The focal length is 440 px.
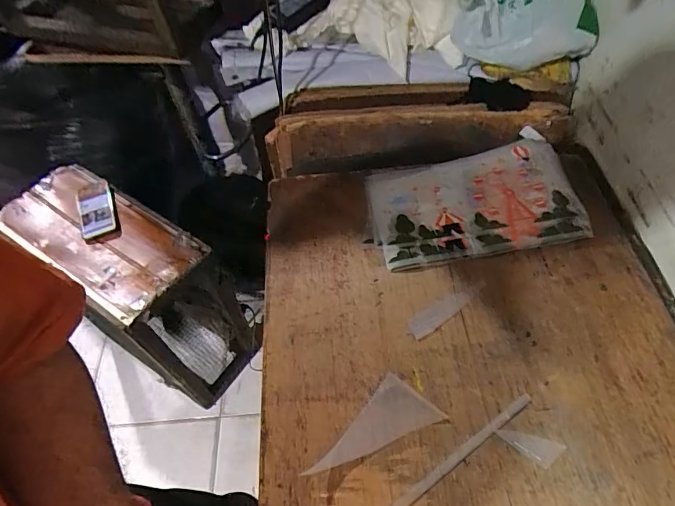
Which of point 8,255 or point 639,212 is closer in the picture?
point 8,255

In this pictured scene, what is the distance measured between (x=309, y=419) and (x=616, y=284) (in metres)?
0.514

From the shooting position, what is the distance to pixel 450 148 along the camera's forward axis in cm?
88.3

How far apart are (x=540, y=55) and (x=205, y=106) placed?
1231mm

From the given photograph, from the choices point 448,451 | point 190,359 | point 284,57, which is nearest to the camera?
point 448,451

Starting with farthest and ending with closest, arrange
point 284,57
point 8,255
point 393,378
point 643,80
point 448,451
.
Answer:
1. point 284,57
2. point 643,80
3. point 393,378
4. point 448,451
5. point 8,255

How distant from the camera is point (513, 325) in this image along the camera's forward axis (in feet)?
2.052

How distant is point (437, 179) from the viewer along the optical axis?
2.664 feet

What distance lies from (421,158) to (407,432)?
1.793ft

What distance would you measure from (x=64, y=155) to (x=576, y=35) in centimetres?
130.5

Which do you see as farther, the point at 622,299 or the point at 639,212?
the point at 639,212

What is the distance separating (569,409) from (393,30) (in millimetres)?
744

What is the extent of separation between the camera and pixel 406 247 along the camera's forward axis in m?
0.719

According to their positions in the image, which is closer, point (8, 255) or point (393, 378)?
point (8, 255)

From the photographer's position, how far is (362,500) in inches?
19.60

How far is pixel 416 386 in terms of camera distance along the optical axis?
0.579 m

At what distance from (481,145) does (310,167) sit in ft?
1.147

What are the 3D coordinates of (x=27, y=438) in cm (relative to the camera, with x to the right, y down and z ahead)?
(-21.9, 13.3, 32.1)

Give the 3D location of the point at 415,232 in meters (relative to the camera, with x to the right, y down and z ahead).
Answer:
(0.133, -0.033, 0.730)

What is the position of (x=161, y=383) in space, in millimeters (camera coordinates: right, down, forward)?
(-549, 412, 1392)

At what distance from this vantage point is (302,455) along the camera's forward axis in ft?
1.758

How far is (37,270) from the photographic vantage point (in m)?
0.361

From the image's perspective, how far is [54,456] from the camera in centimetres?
32.5
